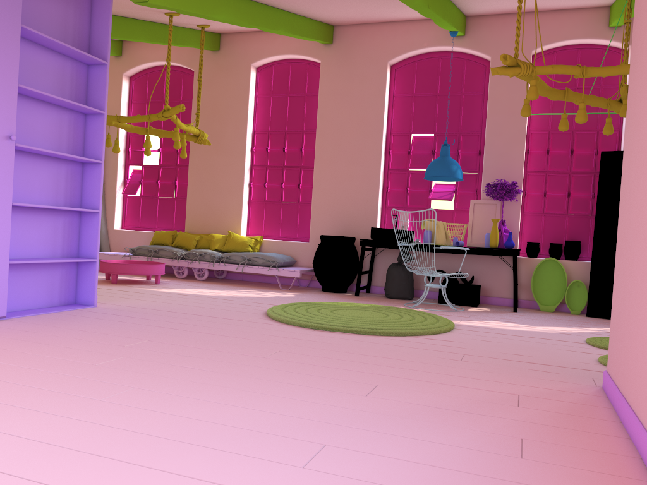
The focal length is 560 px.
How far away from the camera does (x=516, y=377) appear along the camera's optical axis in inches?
142

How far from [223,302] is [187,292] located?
35.2 inches

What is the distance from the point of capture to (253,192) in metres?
9.50

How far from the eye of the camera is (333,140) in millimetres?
8788

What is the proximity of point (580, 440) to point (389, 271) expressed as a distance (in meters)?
5.50

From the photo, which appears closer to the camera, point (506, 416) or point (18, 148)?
point (506, 416)

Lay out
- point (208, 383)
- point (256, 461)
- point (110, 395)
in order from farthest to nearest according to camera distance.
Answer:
point (208, 383) > point (110, 395) > point (256, 461)

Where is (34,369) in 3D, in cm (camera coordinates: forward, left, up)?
(307, 158, -66)

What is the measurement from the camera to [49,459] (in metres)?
1.93

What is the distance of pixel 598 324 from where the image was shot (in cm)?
656

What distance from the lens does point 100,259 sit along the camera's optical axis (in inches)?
367

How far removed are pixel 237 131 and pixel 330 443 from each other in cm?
776

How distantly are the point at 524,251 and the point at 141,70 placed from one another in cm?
736

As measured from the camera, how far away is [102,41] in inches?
211

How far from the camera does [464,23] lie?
26.2 feet

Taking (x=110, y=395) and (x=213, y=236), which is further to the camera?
(x=213, y=236)

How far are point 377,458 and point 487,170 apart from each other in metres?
6.55

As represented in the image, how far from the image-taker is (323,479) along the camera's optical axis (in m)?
1.91

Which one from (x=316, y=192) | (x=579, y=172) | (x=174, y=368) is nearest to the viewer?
(x=174, y=368)

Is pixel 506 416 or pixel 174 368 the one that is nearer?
pixel 506 416

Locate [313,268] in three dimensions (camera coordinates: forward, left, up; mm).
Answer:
(8338, 146, -285)

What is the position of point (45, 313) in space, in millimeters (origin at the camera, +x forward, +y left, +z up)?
(4847, 2402, -559)

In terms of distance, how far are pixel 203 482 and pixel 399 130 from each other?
24.5 feet
